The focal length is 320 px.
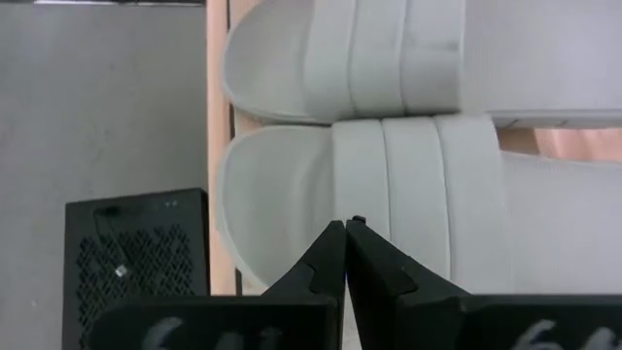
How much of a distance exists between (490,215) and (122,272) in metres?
0.600

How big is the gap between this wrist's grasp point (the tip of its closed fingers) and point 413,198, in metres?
0.038

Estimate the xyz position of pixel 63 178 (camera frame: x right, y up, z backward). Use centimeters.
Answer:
(-90.5, -0.1, -112.6)

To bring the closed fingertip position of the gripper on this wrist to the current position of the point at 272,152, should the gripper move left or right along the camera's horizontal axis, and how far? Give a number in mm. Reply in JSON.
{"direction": "left", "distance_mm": 31}

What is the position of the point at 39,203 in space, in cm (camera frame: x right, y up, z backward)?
(-97.2, -9.0, -110.1)

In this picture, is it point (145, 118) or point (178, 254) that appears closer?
point (178, 254)

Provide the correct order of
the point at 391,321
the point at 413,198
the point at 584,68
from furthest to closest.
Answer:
1. the point at 584,68
2. the point at 413,198
3. the point at 391,321

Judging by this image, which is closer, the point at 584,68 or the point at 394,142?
the point at 394,142

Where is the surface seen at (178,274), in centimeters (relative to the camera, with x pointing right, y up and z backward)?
(-23.8, -16.9, -54.9)

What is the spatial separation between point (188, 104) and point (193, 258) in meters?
0.842

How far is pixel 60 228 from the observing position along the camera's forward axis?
3.577ft

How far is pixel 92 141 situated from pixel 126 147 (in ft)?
0.416

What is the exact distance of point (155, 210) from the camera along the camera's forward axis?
571 millimetres

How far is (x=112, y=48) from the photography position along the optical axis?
1.248 metres

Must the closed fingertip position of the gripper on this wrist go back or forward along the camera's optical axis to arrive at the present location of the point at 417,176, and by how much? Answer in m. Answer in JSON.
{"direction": "forward", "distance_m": 0.021}

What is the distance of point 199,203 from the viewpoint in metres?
0.577

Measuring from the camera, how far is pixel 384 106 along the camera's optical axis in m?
0.144

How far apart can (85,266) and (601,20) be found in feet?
2.317

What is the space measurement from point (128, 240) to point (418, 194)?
1.891 feet

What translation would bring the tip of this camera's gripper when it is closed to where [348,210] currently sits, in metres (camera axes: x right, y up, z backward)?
(0.004, 0.006, -0.021)

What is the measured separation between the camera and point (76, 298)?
0.528 meters

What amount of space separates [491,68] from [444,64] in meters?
0.050

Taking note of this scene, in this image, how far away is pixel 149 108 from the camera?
3.963ft

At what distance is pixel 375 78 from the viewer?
13.8 cm

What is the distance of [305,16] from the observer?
0.166m

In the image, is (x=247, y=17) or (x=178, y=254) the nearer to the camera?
(x=247, y=17)

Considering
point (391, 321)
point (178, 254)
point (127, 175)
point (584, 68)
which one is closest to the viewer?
point (391, 321)
